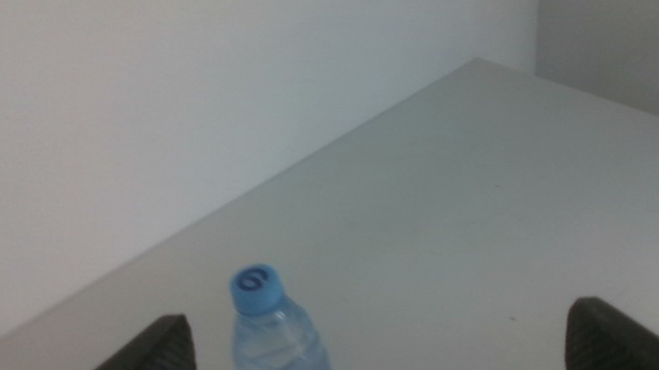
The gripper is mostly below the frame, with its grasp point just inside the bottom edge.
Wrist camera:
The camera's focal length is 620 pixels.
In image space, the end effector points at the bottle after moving down.
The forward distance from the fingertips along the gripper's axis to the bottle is 224 mm.
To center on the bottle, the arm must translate left.
